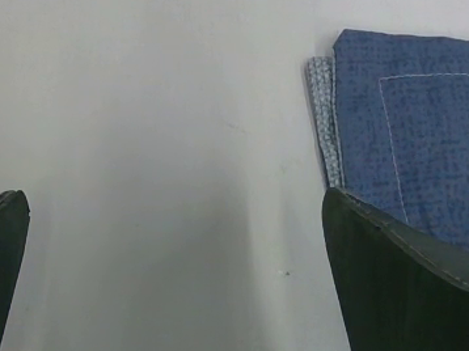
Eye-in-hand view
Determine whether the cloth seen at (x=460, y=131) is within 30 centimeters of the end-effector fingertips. Yes
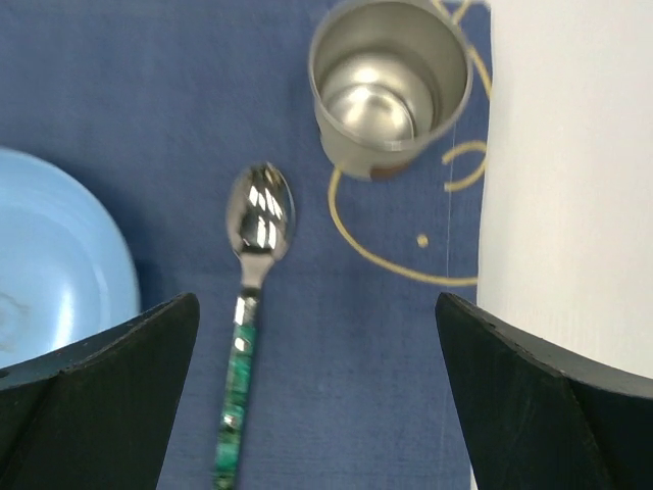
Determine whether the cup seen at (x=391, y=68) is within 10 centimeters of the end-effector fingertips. No
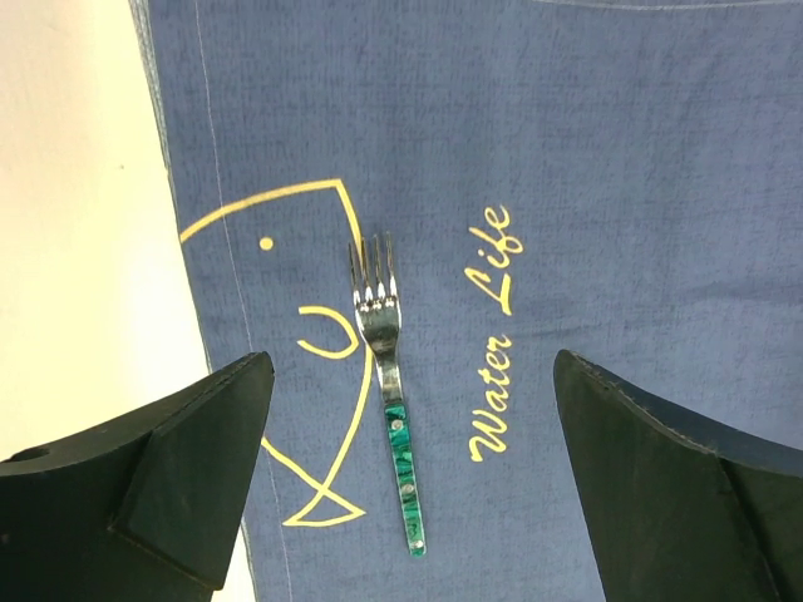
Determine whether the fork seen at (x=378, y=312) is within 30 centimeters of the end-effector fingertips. Yes
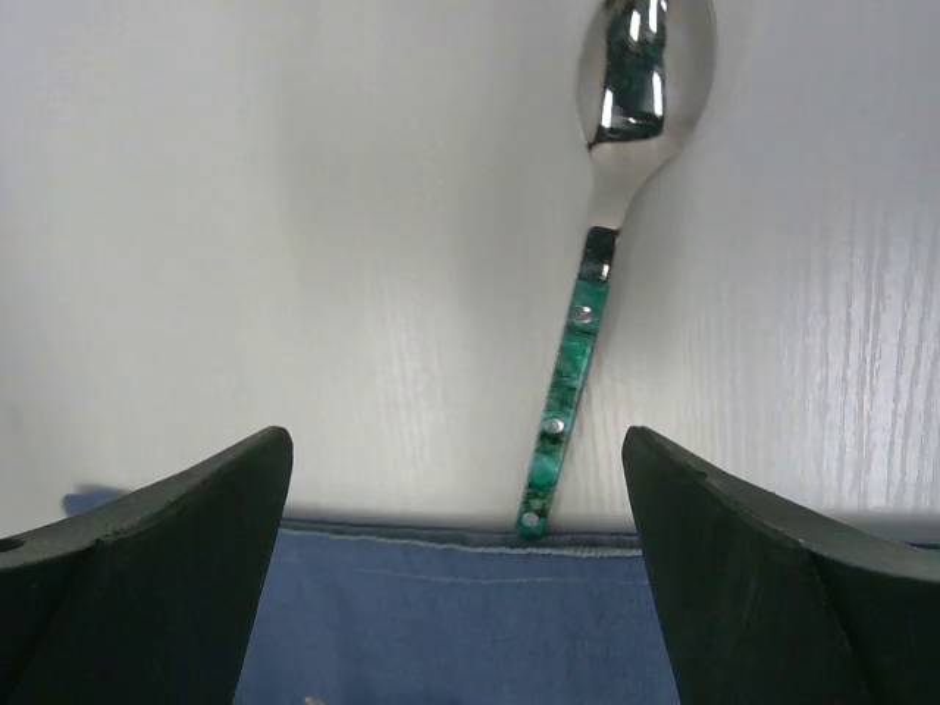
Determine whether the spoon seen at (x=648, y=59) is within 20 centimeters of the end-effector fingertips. Yes
